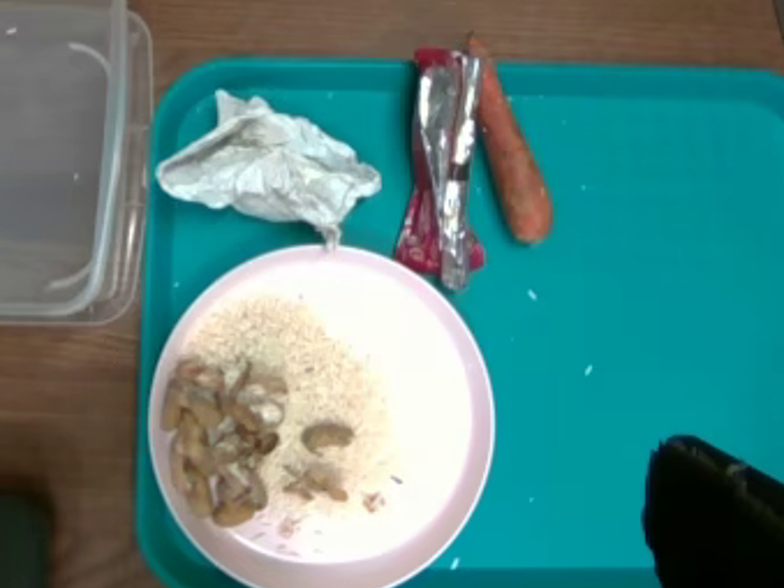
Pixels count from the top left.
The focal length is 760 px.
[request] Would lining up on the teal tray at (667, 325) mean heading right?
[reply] yes
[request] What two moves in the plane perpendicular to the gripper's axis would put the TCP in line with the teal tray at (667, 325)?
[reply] right: 0.221 metres, then down: 0.188 metres
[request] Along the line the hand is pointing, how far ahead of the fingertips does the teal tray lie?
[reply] 0.293 metres
